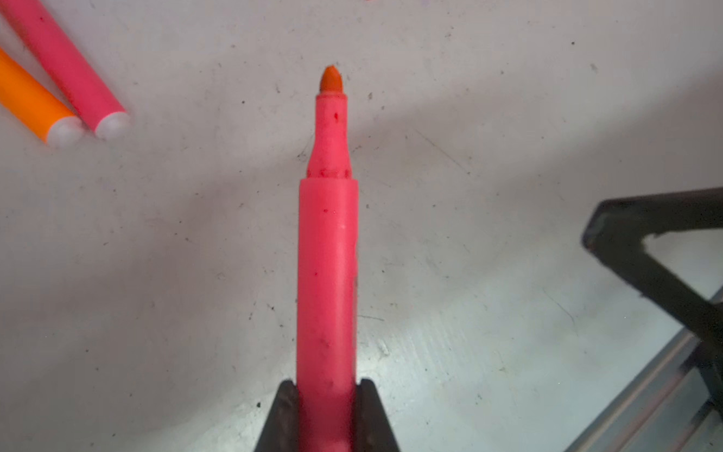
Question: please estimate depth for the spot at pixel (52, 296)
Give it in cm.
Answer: About 13.4 cm.

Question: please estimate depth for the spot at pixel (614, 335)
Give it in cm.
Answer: About 26.2 cm.

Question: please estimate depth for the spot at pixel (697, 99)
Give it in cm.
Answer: About 34.1 cm.

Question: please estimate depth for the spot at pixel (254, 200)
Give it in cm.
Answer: About 17.2 cm.

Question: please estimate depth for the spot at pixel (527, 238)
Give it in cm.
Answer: About 24.1 cm.

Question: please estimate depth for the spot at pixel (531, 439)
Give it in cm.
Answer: About 22.3 cm.

